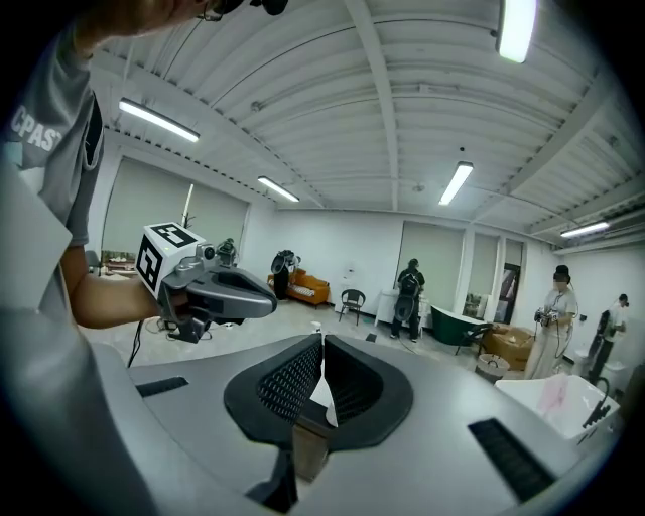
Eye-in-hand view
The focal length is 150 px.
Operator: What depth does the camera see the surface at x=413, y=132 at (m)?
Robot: It's roughly 1.250 m from the lens.
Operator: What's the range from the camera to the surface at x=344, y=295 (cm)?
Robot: About 345.6 cm.
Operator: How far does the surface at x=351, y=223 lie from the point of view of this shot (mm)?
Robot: Around 3778 mm.
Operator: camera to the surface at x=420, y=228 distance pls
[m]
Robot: The surface at x=420, y=228 sits about 3.240 m away.
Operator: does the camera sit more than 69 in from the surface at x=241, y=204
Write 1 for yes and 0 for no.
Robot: 1
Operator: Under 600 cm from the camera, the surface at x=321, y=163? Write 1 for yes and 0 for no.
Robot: 1
